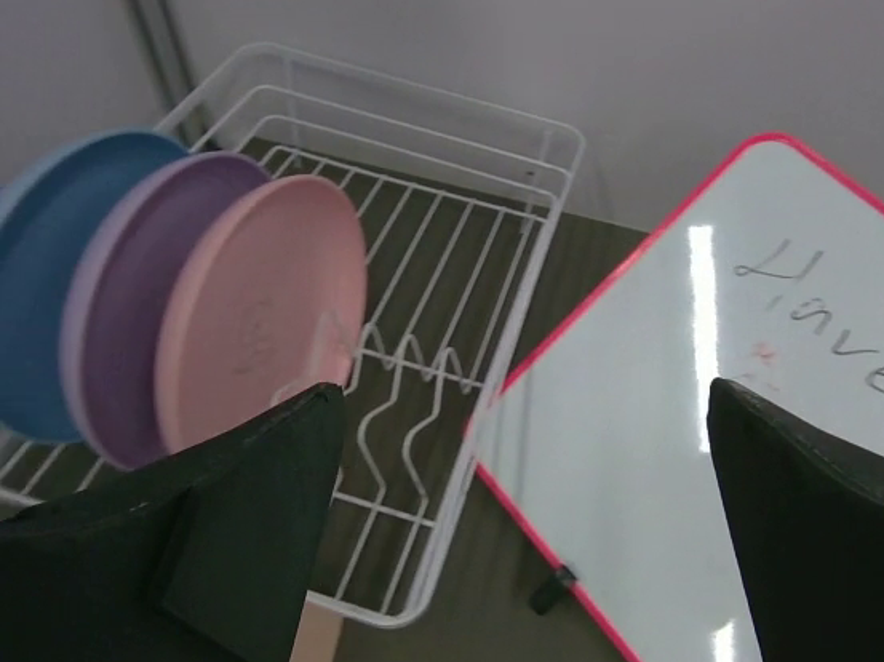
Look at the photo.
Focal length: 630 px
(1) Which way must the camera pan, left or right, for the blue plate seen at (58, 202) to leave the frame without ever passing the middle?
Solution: Right
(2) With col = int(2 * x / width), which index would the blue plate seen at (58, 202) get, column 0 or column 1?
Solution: Column 0
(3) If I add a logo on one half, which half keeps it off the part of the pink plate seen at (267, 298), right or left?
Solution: Right
